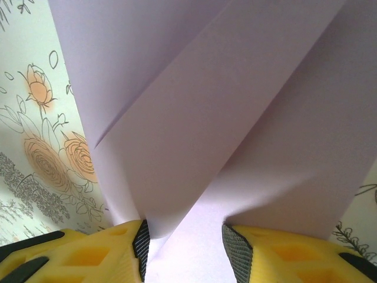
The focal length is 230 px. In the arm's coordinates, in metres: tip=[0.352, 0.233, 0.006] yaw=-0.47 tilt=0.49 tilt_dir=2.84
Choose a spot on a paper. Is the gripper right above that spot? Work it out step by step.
Paper: pixel (206, 118)
Where the gripper would land: (196, 224)
Offset right in the picture ≈ 0.004 m
Offset up in the picture ≈ 0.049 m
Picture right, in the arm's axes = (cos(yaw), sin(yaw)) = (cos(-0.47), sin(-0.47)) = (0.892, -0.453)
Picture up, in the arm's axes = (-sin(yaw), cos(yaw)) = (0.453, 0.892)
Move = offset right × picture right + offset up × picture up = 0.004 × (0.892, -0.453) + 0.049 × (0.453, 0.892) = (0.026, 0.042) m
Goal = tip + move = (0.352, 0.233) + (0.026, 0.042) = (0.378, 0.275) m
Length of the move = √(0.026² + 0.042²) = 0.049 m
Lined up (within 0.02 m)? 0.049 ≥ 0.02, so no
